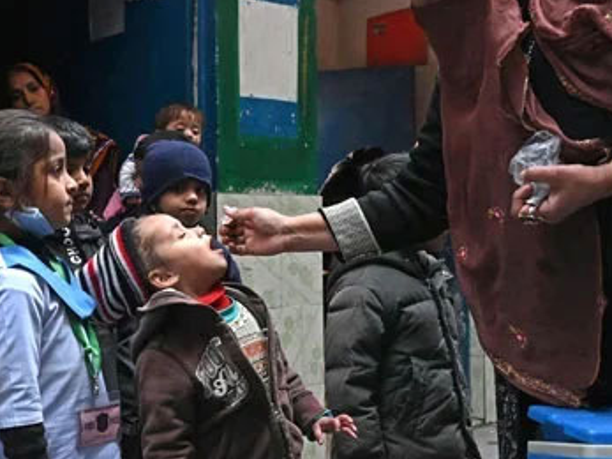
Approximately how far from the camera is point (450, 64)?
1793mm

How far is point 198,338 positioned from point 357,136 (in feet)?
17.8

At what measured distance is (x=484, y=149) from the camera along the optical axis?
1.67m

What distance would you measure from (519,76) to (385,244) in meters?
0.57

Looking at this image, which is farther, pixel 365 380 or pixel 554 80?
pixel 365 380

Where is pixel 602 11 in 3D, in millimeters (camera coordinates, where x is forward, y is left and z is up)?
(1523, -425, 313)

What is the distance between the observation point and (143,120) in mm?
5488

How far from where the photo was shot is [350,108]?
303 inches

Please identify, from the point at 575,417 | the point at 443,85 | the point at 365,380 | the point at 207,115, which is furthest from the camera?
the point at 207,115

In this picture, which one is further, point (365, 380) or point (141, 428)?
point (365, 380)

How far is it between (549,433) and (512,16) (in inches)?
24.6

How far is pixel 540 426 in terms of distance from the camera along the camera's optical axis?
169cm

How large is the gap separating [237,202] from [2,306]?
2.94 meters

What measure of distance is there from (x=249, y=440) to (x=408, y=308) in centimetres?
93

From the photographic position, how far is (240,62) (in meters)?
5.20

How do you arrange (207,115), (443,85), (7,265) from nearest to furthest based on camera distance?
1. (443,85)
2. (7,265)
3. (207,115)

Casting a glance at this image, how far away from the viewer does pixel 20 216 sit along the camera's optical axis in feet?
7.73

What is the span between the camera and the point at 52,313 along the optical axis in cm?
234

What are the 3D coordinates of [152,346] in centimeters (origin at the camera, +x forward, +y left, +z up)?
(244, 35, -27)

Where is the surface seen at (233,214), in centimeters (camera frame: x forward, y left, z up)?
(220, 15, 3)

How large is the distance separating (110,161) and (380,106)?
2924 millimetres

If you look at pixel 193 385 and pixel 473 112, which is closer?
pixel 473 112

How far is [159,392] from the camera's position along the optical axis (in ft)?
7.78
